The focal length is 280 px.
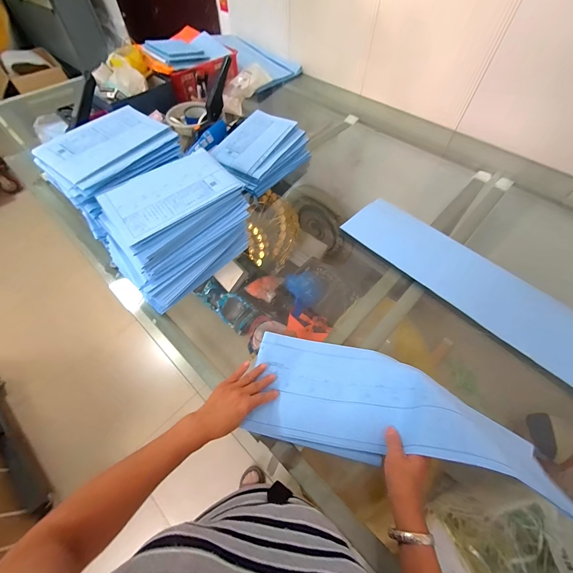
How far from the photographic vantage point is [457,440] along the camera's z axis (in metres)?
0.441

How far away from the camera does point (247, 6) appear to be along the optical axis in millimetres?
1623

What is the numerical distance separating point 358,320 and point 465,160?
3.479ft

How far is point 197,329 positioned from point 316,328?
73.1 centimetres

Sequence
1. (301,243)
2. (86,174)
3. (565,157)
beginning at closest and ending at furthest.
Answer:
(86,174) < (565,157) < (301,243)

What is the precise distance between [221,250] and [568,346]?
0.963m

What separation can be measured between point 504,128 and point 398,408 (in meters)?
1.250

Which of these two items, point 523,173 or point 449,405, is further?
point 523,173

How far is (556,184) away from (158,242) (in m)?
1.533

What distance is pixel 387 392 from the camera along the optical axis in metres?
0.548

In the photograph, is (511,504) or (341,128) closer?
(511,504)

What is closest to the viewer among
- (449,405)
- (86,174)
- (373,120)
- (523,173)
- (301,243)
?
(449,405)

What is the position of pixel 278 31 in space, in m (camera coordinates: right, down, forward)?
(-0.049, -1.548, 1.683)

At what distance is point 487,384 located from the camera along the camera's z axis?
1585 millimetres

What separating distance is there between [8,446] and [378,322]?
1637 millimetres

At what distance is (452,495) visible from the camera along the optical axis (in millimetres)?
816

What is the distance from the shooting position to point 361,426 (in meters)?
0.541

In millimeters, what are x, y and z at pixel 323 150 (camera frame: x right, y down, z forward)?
(243, -900, 1831)

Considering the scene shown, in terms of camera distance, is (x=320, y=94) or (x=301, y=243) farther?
(x=301, y=243)

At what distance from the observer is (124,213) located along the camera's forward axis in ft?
2.090

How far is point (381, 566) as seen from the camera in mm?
499

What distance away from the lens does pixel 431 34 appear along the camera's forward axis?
1.094 m

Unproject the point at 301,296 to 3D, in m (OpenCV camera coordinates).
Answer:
(0.071, 0.051, 1.352)
